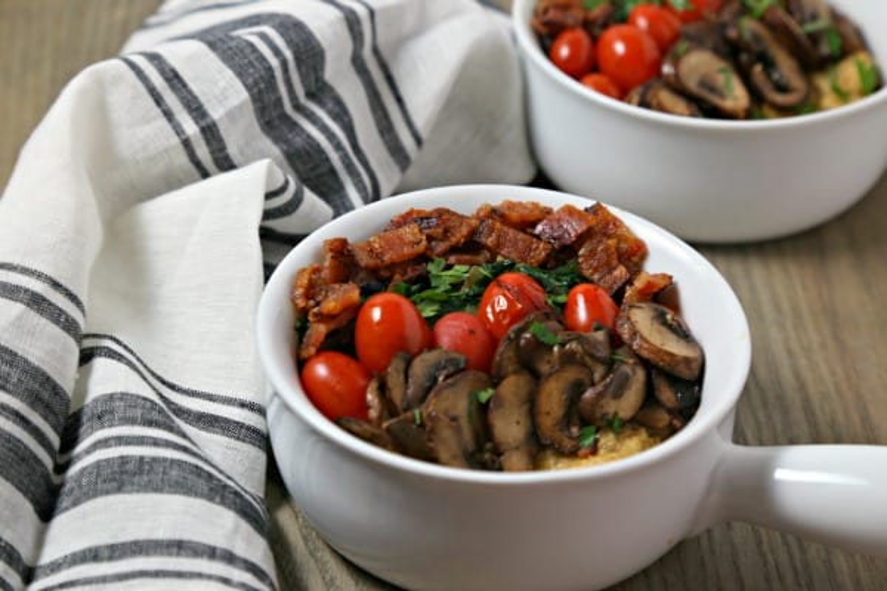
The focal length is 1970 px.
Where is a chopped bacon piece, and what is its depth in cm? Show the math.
Pixel: (439, 228)
Edge pixels: (392, 219), (472, 234)
Size in the image = √((472 - 392)² + (234 - 219)²) = 81 px
True size ≈ 2.5 cm
Distance = focal length × true size / size in the image = 1970 × 2.5 / 81 = 60.8 cm
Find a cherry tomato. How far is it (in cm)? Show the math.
Pixel: (389, 330)
Edge pixels: (358, 353), (417, 308)
Size in the image = √((417 - 358)² + (353 - 308)²) = 74 px
True size ≈ 2.2 cm
Distance = focal length × true size / size in the image = 1970 × 2.2 / 74 = 58.6 cm
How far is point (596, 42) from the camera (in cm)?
75.5
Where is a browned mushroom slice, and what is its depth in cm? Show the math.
Pixel: (513, 421)
Edge pixels: (512, 374), (515, 470)
Size in the image = √((515 - 512)² + (470 - 374)²) = 96 px
True size ≈ 2.7 cm
Distance = focal length × true size / size in the image = 1970 × 2.7 / 96 = 55.4 cm
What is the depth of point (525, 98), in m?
0.773
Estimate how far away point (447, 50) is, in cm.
75.2
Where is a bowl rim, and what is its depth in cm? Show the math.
Pixel: (478, 476)
Edge pixels: (256, 330), (744, 378)
Size in the image = √((744 - 256)² + (378 - 330)²) = 490 px
True size ≈ 13.5 cm
Distance = focal length × true size / size in the image = 1970 × 13.5 / 490 = 54.3 cm
